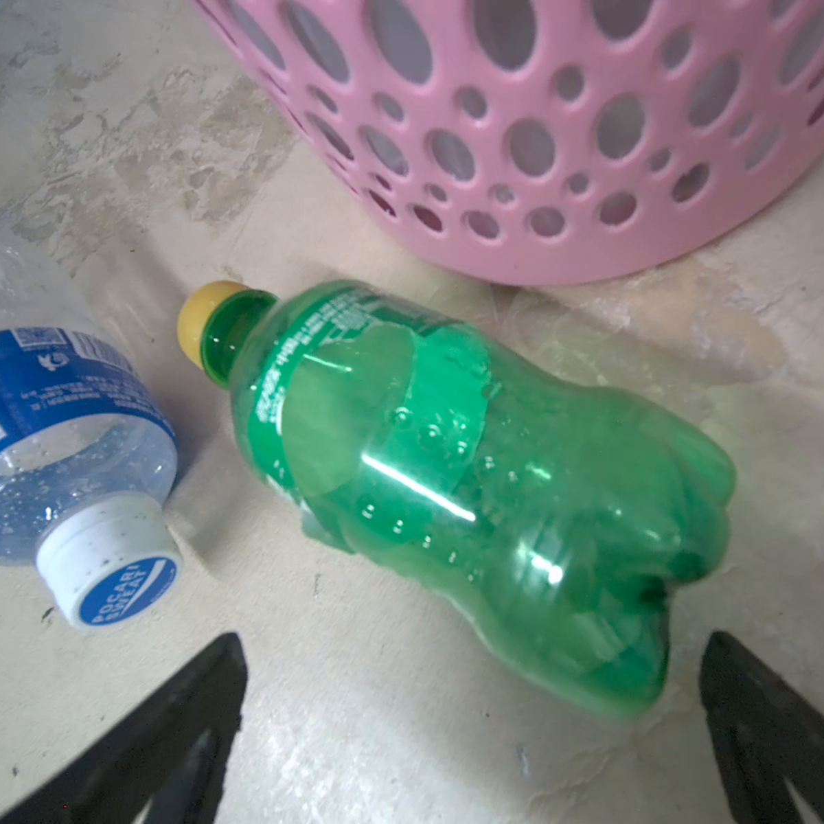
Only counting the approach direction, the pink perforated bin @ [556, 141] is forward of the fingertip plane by 4.6 centimetres.
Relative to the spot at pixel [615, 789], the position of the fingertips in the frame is higher.
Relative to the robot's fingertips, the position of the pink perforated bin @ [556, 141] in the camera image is higher.
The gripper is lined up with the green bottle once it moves 0.8 centimetres to the right and 3.2 centimetres up.
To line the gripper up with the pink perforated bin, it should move 1.9 centimetres to the right and 9.0 centimetres up.
